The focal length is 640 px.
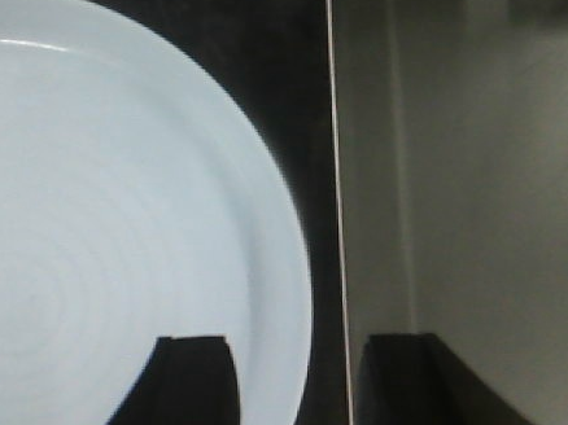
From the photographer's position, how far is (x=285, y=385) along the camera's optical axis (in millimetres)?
183

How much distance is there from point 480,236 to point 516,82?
22.4 cm

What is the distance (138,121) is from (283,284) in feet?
0.222

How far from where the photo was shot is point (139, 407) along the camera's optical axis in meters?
0.093

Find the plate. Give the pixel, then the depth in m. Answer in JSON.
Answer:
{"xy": [66, 242], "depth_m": 0.200}

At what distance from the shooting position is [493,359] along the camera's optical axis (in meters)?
0.927

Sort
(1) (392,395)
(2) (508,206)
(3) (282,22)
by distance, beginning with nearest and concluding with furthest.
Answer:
1. (1) (392,395)
2. (3) (282,22)
3. (2) (508,206)

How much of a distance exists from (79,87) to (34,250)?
0.052m

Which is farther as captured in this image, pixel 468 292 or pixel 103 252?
pixel 468 292

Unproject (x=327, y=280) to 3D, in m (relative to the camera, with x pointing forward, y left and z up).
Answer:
(0.202, -0.014, -0.022)

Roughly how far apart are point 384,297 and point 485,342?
16.2 centimetres

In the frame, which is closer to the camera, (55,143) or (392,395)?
(392,395)

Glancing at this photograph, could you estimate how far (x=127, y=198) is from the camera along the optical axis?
20.0 cm

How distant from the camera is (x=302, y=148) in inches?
7.86

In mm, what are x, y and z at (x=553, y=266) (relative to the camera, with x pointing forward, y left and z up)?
(781, -325, -65)

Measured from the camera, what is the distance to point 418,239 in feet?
2.986

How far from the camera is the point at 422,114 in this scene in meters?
0.856

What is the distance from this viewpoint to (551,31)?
2.981 feet
